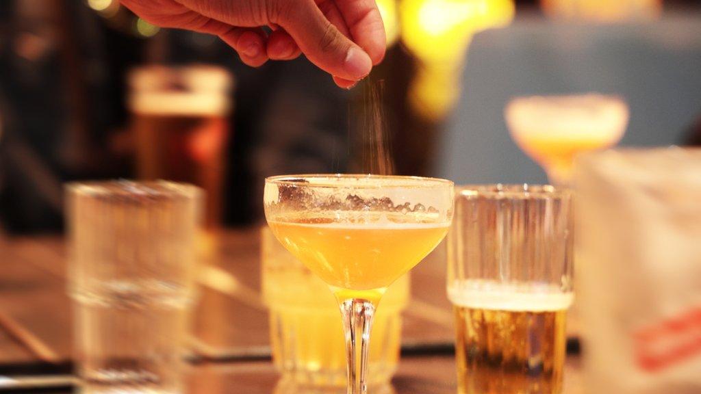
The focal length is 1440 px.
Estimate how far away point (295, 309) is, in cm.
74.0
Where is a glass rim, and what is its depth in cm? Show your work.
Pixel: (337, 176)
Endpoints: (265, 178), (453, 183)
Size in the image = √((453 − 265)² + (183 − 178)²) = 188 px
True size ≈ 8.7 cm
Depth = focal length × true size / size in the image = 1440 × 8.7 / 188 = 66.6 cm
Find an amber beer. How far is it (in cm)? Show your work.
Pixel: (182, 128)
Endpoints: (167, 67), (210, 228)
Size in the image = √((210 − 167)² + (228 − 67)²) = 167 px
True size ≈ 14.7 cm
Depth = focal length × true size / size in the image = 1440 × 14.7 / 167 = 126.8 cm
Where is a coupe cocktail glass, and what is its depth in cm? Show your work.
Pixel: (565, 129)
Endpoints: (512, 136), (626, 120)
Size in the image = √((626 − 512)² + (136 − 120)²) = 115 px
True size ≈ 10.2 cm
Depth = focal length × true size / size in the image = 1440 × 10.2 / 115 = 127.7 cm
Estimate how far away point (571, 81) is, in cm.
175.3
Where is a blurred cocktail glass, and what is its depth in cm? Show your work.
Pixel: (321, 322)
Endpoints: (262, 280), (392, 373)
Size in the image = √((392 − 262)² + (373 − 280)²) = 160 px
True size ≈ 8.2 cm
Depth = focal length × true size / size in the image = 1440 × 8.2 / 160 = 73.8 cm
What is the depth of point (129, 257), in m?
0.801
